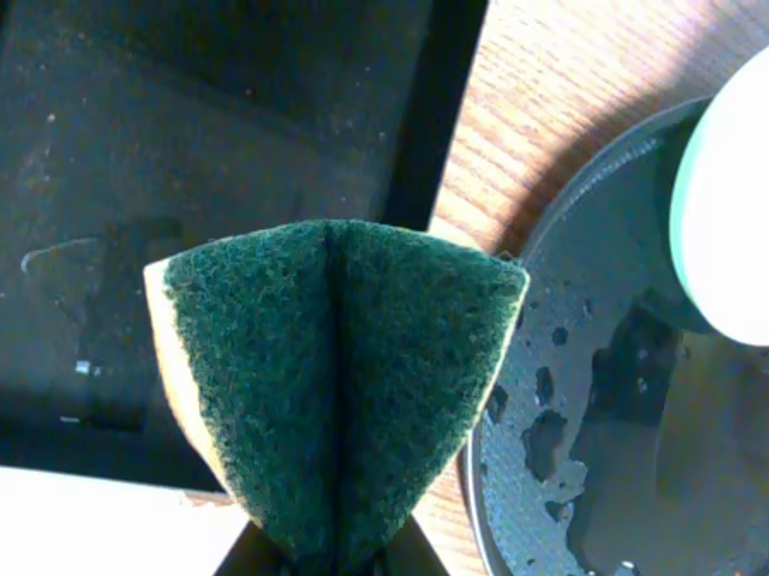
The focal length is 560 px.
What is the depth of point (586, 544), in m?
0.34
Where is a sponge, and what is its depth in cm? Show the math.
Position in the image: (333, 323)
Edges: (256, 524), (355, 221)
Apparent size = √((355 - 256)² + (524 - 221)²) = 319 px
Actual size ≈ 4.6 cm
Depth = focal length × actual size / apparent size = 560 × 4.6 / 319 = 8.1 cm
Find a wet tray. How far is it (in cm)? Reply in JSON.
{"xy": [139, 129], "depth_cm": 23.3}
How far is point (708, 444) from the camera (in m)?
0.36
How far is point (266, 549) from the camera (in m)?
0.07
